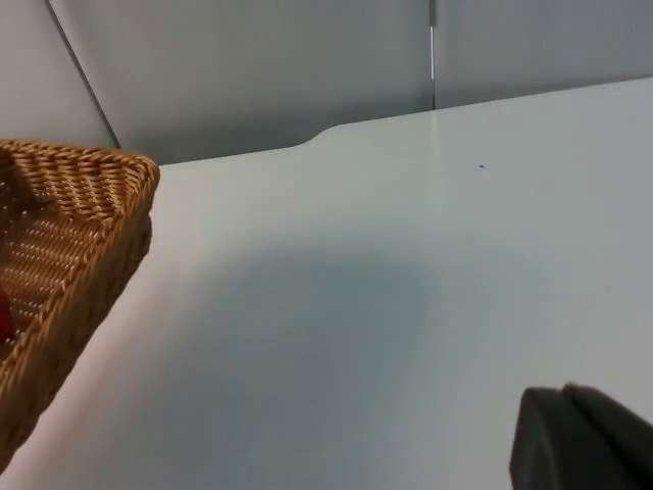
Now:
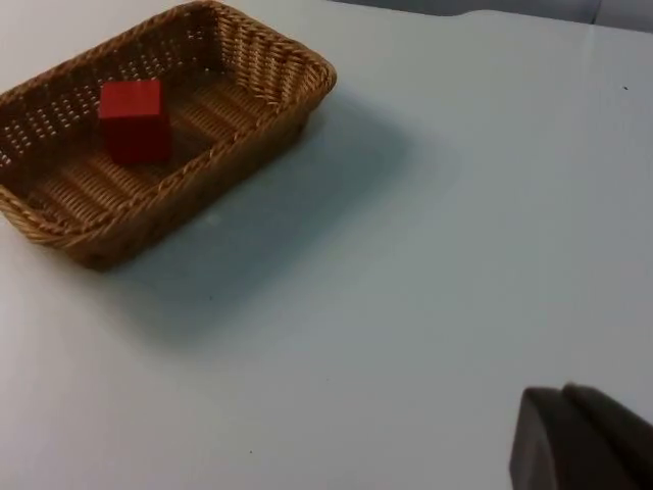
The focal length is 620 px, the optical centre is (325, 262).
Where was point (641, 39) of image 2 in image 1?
[480, 110]
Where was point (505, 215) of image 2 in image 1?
[413, 342]
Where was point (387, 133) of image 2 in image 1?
[278, 288]
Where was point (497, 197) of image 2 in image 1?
[400, 324]
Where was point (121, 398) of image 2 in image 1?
out of view
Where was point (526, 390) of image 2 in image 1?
on the gripper
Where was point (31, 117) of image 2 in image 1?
out of view
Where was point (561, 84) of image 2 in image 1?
[423, 181]
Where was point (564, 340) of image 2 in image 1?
[509, 465]
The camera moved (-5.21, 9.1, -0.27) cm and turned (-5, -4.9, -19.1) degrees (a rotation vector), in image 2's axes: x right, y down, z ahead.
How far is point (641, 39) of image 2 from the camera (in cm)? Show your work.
Same point in image 1: (480, 110)
Lens distortion: small
Corrected for the turn = (480, 110) rotated by (5, 4.9, 19.1) degrees = (594, 119)
Parallax in y = 119 - 39 = 80 px
Pixels from centre = 119 - 262 = -143 px
Depth = (focal length × move down - pixels from centre × move ahead) / parallax = (620 × 9.1 - (-143) × (-0.27)) / 80 = (5642 - 38.61) / 80 = 5603.39 / 80 = 70.0 cm
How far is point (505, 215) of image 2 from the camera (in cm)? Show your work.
Same point in image 1: (413, 342)
Lens distortion: small
Corrected for the turn = (413, 342) rotated by (5, 4.9, 19.1) degrees = (443, 322)
Parallax in y = 322 - 215 = 107 px
Pixels from centre = 322 - 262 = 60 px
Depth = (focal length × move down - pixels from centre × move ahead) / parallax = (620 × 9.1 - 60 × (-0.27)) / 107 = (5642 - (-16.2)) / 107 = 5658.2 / 107 = 52.9 cm
